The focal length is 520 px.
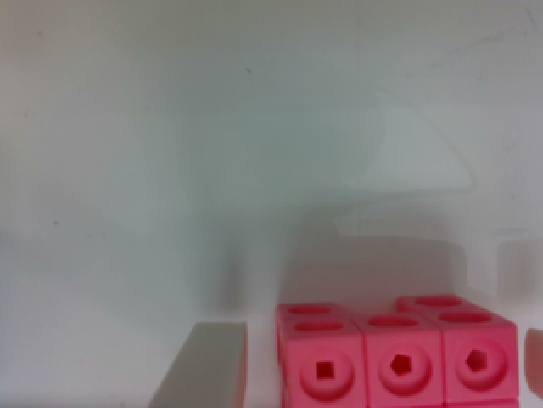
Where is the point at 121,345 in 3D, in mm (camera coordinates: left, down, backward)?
(48, 45, -166)

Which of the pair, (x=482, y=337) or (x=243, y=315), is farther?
(x=243, y=315)

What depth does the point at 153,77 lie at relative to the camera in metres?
0.17

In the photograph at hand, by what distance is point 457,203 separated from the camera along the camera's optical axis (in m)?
0.17

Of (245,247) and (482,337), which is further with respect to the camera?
(245,247)

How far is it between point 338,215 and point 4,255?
106 millimetres

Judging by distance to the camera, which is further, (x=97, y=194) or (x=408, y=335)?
(x=97, y=194)

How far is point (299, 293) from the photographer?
0.17 m

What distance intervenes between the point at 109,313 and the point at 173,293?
0.02 meters

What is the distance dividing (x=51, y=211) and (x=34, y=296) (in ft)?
0.09

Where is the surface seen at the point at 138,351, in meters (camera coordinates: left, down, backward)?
(0.043, 0.047, -0.166)

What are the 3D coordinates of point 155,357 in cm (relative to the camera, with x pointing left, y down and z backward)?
(3.7, 4.9, -16.6)

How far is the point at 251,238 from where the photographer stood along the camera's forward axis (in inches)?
6.62

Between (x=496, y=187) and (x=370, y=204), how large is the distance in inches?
1.65

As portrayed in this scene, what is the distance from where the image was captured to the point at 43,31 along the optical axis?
6.46 inches

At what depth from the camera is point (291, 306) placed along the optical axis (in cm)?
16.5

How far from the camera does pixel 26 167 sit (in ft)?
0.54

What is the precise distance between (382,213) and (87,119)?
99 mm

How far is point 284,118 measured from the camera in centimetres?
16.8

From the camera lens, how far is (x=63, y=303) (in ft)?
0.54
